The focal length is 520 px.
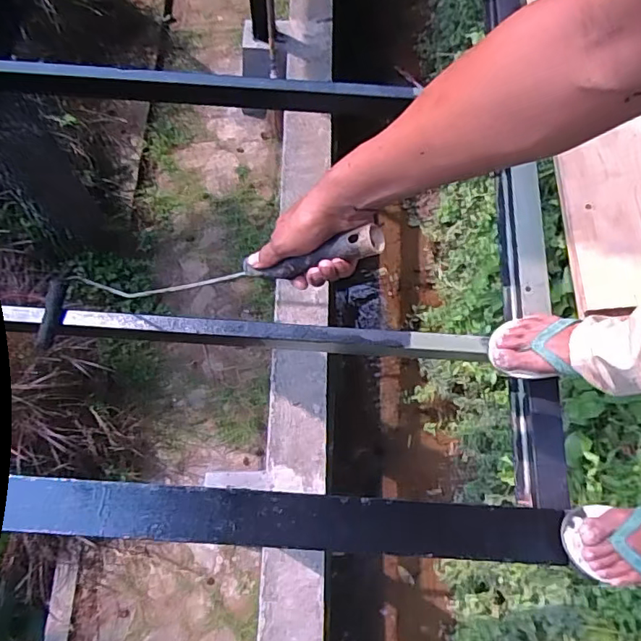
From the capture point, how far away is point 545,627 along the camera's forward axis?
188.0 centimetres

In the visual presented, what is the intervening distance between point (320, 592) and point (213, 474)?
78.3cm

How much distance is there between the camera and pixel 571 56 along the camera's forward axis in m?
0.297

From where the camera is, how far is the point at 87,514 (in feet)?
2.510

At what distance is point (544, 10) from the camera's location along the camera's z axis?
304 millimetres

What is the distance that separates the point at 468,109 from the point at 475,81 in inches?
0.74

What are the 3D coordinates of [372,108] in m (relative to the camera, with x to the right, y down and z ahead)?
(0.106, -0.428, 1.063)

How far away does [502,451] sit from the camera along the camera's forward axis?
260.9cm

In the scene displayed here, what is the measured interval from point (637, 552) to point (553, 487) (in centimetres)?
13.9

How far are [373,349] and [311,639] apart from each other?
219.8cm

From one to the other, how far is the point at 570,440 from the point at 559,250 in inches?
25.11

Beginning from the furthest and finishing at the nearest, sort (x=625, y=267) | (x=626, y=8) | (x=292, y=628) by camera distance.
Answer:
(x=292, y=628), (x=625, y=267), (x=626, y=8)

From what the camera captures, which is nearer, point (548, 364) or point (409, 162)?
point (409, 162)

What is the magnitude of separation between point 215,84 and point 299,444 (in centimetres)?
206.6

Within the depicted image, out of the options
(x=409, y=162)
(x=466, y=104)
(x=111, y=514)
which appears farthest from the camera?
(x=111, y=514)

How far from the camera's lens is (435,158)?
0.393m

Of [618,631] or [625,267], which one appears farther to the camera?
[618,631]

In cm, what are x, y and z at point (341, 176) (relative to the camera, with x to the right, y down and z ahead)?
(1.8, -12.6, 46.0)

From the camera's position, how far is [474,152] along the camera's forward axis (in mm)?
370

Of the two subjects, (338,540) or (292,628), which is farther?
(292,628)

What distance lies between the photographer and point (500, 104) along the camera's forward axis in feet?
1.106

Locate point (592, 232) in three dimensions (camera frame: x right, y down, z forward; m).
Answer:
(0.463, -0.149, 0.892)

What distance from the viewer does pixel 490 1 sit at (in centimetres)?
131.0
